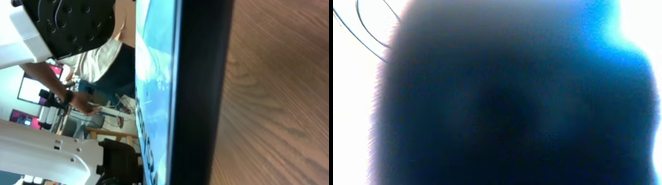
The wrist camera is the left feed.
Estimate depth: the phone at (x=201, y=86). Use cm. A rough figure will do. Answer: approximately 5 centimeters
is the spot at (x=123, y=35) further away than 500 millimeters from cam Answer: yep
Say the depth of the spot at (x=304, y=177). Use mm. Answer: approximately 268 millimeters
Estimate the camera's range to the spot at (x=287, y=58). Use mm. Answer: approximately 345 millimeters
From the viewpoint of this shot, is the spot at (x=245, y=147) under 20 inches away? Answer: yep
